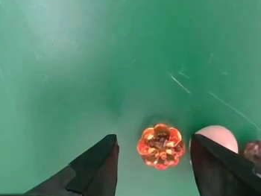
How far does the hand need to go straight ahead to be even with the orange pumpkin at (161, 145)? Roughly 0.012 m.
